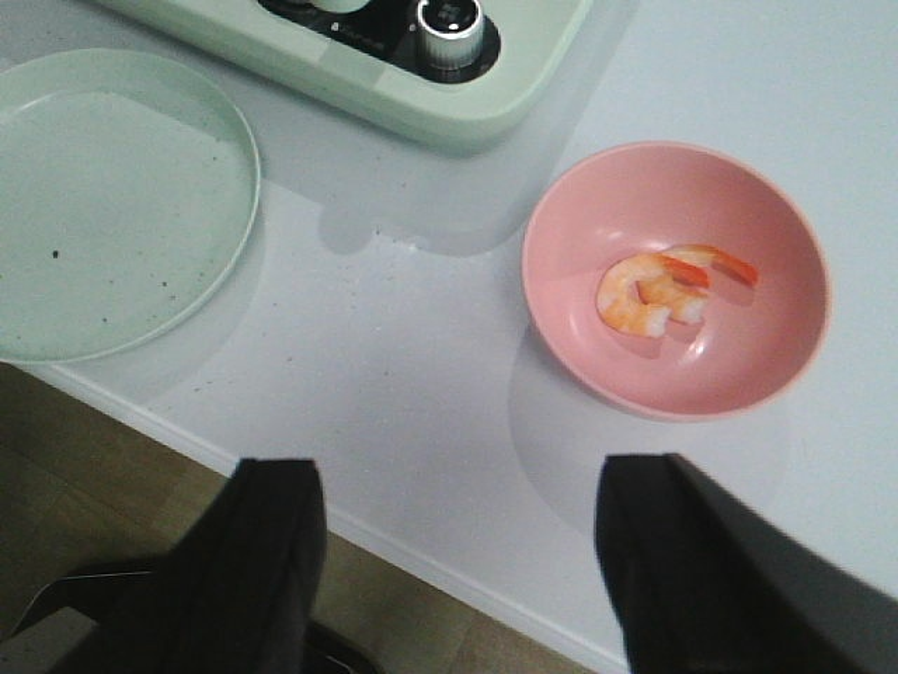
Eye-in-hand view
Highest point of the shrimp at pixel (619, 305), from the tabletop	2.1 centimetres
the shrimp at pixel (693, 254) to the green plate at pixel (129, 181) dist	30.0 centimetres
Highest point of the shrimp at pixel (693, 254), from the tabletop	2.6 centimetres
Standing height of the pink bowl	5.5 centimetres
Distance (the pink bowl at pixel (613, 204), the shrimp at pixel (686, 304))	6.0 centimetres
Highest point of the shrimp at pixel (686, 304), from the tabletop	2.0 centimetres
